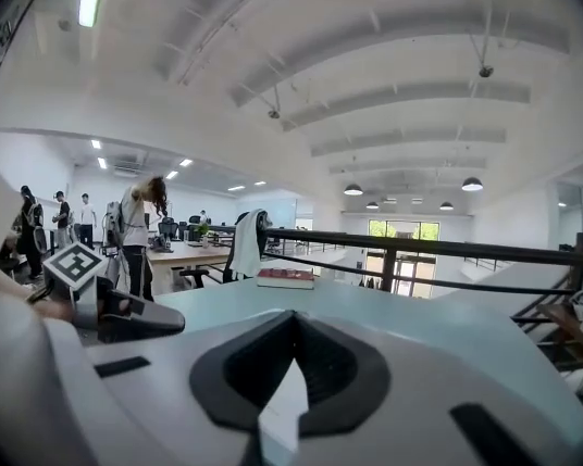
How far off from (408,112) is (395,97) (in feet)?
2.126

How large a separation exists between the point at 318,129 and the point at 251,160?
6.484 ft

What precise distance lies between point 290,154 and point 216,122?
2.293m

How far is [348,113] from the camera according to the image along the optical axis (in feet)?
10.333

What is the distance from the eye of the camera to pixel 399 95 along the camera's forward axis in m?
2.227

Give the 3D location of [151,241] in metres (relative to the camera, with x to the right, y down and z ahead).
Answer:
(-1.504, 0.092, 1.482)

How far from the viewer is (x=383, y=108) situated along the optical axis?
8.935 feet

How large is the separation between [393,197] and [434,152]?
246.5cm

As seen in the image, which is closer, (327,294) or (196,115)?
(327,294)

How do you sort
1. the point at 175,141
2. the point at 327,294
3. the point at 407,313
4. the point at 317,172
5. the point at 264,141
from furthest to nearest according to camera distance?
the point at 317,172, the point at 264,141, the point at 175,141, the point at 327,294, the point at 407,313

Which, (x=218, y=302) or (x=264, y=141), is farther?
(x=264, y=141)

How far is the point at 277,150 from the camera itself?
4214mm

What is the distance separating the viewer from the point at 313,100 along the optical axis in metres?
2.931

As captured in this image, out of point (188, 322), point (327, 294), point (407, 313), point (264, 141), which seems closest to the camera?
point (188, 322)

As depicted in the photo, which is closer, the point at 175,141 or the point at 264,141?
the point at 175,141

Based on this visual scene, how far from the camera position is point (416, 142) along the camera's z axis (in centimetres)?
330.2

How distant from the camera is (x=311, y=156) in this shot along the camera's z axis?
203.64 inches

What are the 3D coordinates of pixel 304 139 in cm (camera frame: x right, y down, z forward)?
(34.7, -276.2, 446.0)

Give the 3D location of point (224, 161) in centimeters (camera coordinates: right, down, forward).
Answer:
(-139.4, -148.4, 314.8)

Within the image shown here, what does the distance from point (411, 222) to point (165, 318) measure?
7248 mm

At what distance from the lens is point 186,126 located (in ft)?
8.053

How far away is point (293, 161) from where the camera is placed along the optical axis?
470.1cm

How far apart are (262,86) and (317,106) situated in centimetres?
134.4
